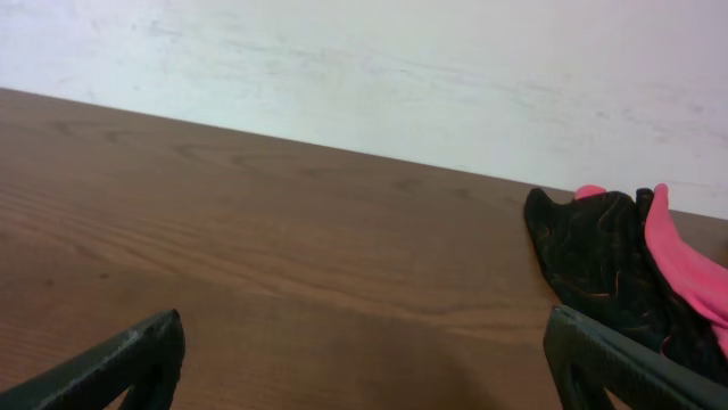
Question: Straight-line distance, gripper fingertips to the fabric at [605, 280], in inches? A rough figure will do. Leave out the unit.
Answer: 16

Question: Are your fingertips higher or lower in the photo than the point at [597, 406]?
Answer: higher

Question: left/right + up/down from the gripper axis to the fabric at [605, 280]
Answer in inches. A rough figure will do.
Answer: right: 10 / down: 7

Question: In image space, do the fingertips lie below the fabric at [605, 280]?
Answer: yes

